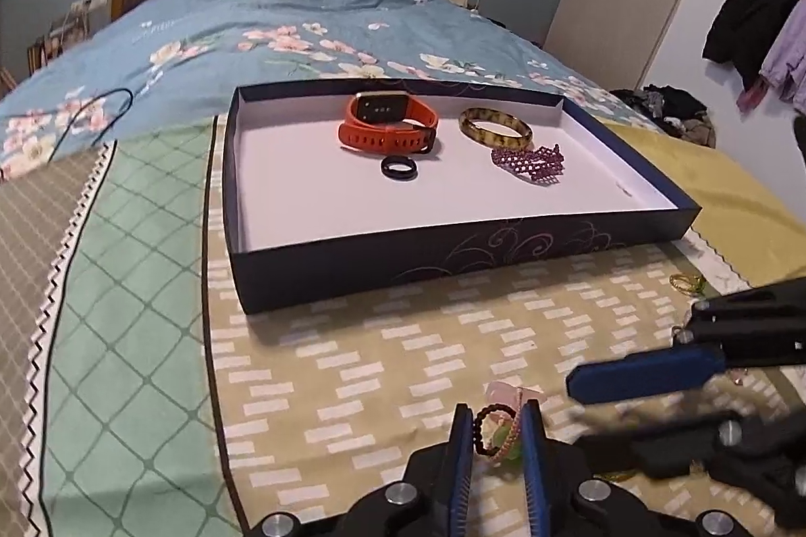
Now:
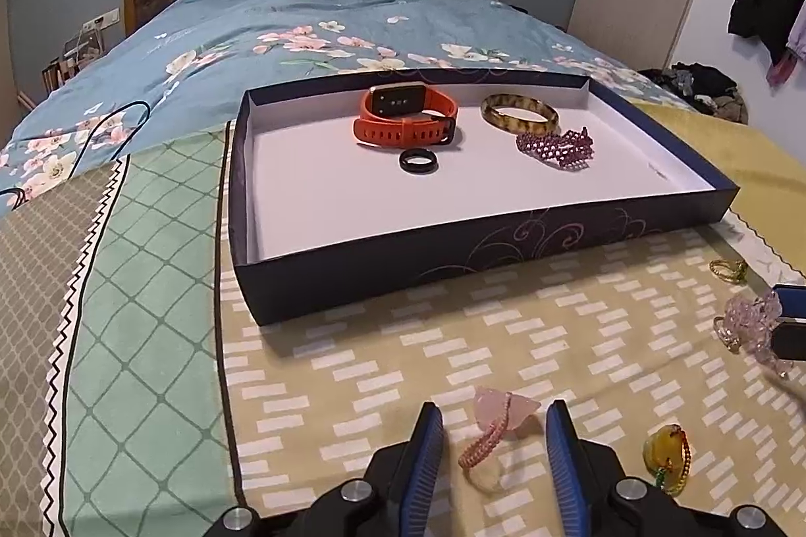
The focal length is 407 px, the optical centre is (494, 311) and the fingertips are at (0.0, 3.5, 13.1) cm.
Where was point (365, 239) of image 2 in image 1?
[350, 237]
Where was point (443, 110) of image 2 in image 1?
[424, 120]
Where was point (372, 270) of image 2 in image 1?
[355, 267]
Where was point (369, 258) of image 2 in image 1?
[352, 255]
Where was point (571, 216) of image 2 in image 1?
[542, 227]
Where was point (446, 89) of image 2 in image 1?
[427, 100]
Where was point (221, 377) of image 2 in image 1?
[208, 361]
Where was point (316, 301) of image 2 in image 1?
[302, 293]
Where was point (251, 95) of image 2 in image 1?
[241, 92]
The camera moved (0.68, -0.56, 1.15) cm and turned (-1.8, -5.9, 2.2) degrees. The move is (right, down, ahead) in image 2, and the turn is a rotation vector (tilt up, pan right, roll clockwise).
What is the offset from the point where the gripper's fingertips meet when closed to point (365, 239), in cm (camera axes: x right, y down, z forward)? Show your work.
Same point in image 1: (350, 237)
Lens distortion: too large to triangulate
Estimated depth ≈ 13.4 cm
Right of the camera ≈ -4.4 cm
Down from the camera ≈ -2.5 cm
From the fingertips = (right, down, depth) - fingertips = (-4.4, -2.5, 13.4) - (0.0, 3.5, 13.1) = (-4.4, -6.0, 0.3) cm
Is that point where the fingertips would close? no
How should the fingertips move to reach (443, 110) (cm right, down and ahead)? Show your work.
Same point in image 1: (424, 120)
Lens distortion: too large to triangulate
Estimated depth ≈ 26.3 cm
Right of the camera ≈ -3.6 cm
Down from the camera ≈ -14.3 cm
From the fingertips = (right, down, depth) - fingertips = (-3.6, -14.3, 26.3) - (0.0, 3.5, 13.1) = (-3.6, -17.8, 13.2) cm
Is that point where the fingertips would close? no
